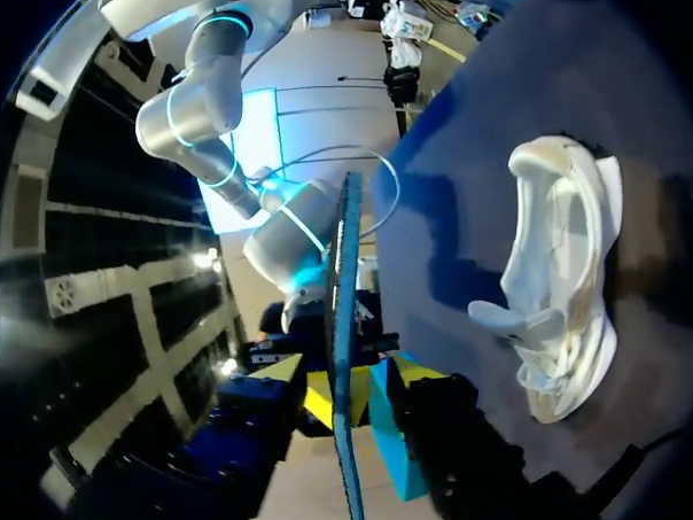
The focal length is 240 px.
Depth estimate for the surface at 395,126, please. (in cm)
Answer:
211.1 cm
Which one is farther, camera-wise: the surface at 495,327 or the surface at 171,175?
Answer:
The surface at 171,175
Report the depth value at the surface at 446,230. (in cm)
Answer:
46.0 cm
